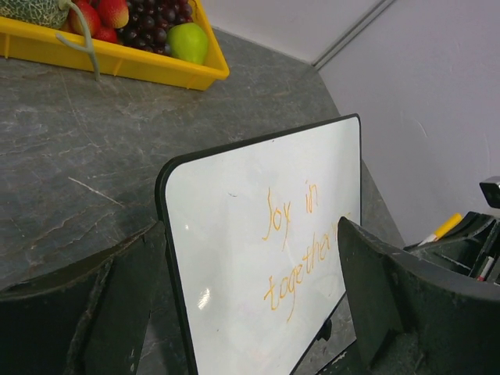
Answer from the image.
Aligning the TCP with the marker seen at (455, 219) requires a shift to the right.
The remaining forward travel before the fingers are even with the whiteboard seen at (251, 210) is 84 millimeters.
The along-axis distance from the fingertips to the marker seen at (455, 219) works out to 164 millimeters.
